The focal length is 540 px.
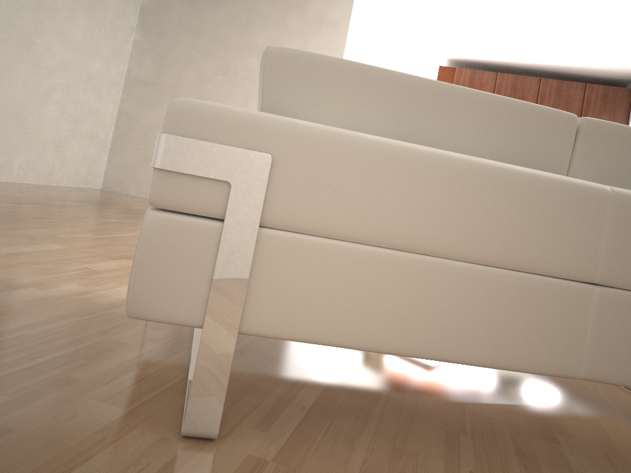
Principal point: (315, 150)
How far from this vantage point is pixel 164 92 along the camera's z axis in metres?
6.06

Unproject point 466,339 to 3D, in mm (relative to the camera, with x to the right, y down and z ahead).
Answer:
(284, 355, 1015)

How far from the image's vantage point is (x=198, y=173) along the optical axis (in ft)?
3.05

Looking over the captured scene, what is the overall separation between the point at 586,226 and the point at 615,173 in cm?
26

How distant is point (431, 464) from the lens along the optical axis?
3.27ft

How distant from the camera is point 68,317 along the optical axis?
4.71 feet

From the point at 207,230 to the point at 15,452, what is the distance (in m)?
0.42

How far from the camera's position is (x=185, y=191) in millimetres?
931

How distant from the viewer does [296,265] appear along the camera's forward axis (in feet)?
3.15

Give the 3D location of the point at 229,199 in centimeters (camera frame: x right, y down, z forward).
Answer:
(-15, 9, 94)

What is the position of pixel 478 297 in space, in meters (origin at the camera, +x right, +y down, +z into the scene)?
(0.31, 0.28, 1.02)

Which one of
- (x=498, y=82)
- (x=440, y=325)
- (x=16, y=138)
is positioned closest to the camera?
(x=440, y=325)

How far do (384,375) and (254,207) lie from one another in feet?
2.55

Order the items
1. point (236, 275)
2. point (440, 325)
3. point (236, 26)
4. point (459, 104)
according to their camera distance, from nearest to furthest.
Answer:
point (236, 275) → point (440, 325) → point (459, 104) → point (236, 26)

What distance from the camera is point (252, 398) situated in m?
1.14

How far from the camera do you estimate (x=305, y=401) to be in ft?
3.85

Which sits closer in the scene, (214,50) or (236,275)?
(236,275)

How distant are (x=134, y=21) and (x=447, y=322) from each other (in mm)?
5977

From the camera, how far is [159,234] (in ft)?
3.02

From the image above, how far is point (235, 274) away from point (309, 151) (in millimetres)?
252

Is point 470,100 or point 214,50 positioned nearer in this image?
point 470,100

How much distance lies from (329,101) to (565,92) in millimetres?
7635
